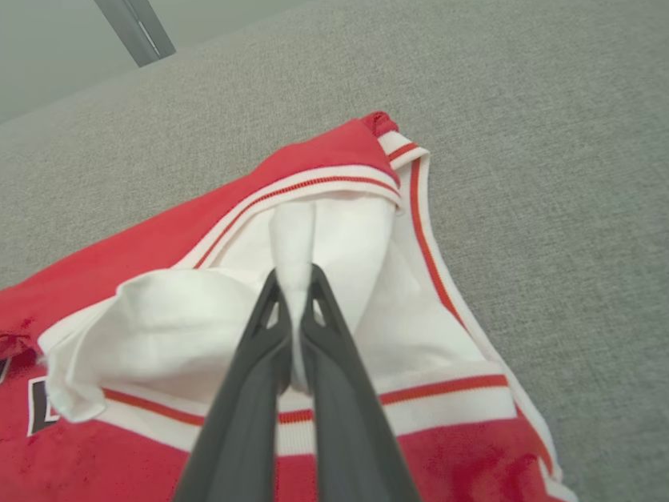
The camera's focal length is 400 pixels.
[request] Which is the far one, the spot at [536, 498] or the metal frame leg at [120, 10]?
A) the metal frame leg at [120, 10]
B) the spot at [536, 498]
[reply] A
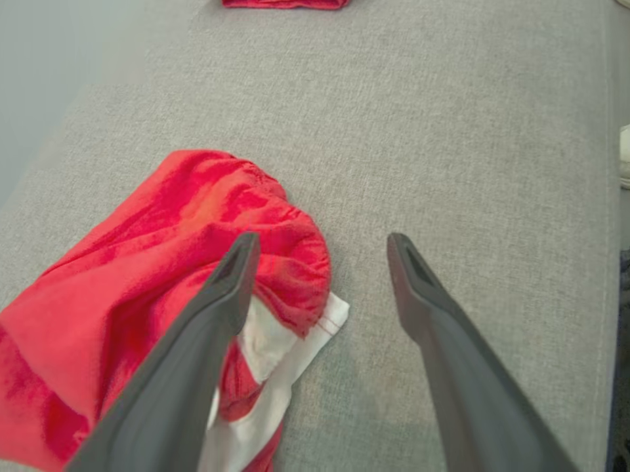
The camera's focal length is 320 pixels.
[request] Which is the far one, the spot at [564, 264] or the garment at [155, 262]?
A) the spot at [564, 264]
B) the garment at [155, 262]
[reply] A
